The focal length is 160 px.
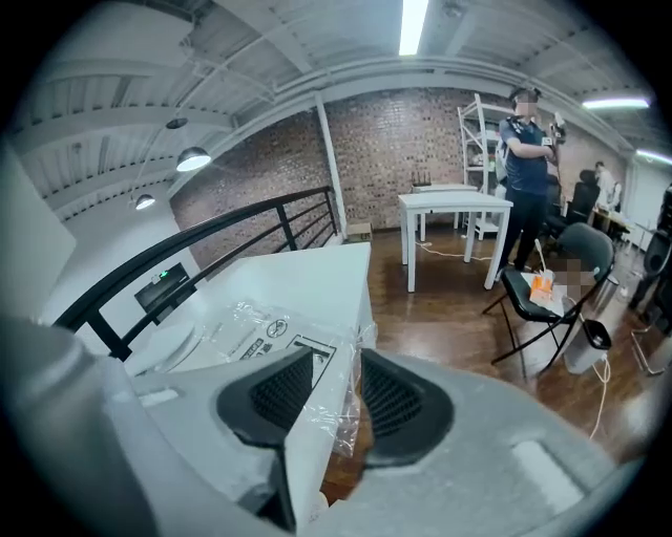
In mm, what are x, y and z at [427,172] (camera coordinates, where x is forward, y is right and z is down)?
(2042, 1401, -1523)

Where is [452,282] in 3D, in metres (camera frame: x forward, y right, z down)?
(1.288, 1.063, 0.115)

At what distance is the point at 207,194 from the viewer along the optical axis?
10.189ft

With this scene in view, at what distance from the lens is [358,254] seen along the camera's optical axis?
16.93 inches

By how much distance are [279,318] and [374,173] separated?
8.751 ft

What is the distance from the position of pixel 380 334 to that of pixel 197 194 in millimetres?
5155

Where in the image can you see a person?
[523, 157]

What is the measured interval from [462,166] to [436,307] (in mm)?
2347

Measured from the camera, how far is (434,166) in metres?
1.965

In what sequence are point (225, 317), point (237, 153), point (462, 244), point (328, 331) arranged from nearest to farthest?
point (328, 331) → point (225, 317) → point (462, 244) → point (237, 153)

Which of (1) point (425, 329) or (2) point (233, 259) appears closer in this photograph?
(1) point (425, 329)

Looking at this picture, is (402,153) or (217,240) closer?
(402,153)

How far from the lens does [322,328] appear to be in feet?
0.786

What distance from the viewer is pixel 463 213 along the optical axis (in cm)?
211.7

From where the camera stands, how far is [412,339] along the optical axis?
95.7cm

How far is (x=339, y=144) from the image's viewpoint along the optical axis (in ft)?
7.013

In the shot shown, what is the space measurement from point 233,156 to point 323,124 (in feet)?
6.764

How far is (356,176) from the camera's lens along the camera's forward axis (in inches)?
92.95
